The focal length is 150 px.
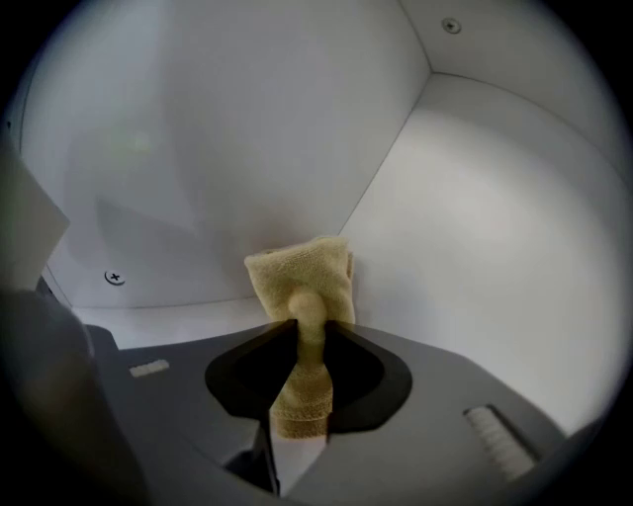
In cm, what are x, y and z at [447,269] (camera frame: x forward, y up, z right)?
(8.9, -1.4, 9.8)

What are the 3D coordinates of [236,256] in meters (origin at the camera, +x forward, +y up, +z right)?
(0.104, -0.005, -0.059)

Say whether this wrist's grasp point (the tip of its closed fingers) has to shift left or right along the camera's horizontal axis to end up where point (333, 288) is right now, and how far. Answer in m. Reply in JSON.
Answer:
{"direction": "right", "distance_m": 0.020}

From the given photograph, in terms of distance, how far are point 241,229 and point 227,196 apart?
25 millimetres

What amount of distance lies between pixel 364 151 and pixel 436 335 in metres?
0.160

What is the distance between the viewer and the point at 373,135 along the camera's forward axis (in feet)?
0.330

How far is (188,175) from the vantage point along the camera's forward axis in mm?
55

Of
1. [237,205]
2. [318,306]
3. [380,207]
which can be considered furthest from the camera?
[380,207]

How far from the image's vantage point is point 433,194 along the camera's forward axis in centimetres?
9.6

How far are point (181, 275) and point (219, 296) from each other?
43mm

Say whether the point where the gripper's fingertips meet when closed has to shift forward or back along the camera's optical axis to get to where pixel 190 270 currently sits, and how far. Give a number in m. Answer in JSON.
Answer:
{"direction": "back", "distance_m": 0.021}

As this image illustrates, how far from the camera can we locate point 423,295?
100 millimetres

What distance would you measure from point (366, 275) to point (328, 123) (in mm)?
127

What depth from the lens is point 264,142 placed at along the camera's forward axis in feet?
0.220

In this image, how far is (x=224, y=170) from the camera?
65 mm

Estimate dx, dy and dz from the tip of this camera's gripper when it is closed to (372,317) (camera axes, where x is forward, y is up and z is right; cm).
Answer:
(2.4, -1.1, 6.1)

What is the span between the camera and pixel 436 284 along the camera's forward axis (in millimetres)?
94

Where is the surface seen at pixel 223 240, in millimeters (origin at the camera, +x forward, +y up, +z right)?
(89, 6, -61)

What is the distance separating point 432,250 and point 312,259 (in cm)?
9.3

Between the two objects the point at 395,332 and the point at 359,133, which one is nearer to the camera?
the point at 359,133

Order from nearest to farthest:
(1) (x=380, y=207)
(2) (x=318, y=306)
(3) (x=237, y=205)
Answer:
(3) (x=237, y=205) → (2) (x=318, y=306) → (1) (x=380, y=207)

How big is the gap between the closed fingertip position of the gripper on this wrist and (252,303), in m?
0.065

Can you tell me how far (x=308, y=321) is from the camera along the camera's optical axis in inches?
3.90

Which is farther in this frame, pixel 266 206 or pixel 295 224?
pixel 295 224

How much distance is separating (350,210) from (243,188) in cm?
10.3

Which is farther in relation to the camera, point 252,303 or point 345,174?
point 252,303

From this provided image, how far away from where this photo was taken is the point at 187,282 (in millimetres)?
89
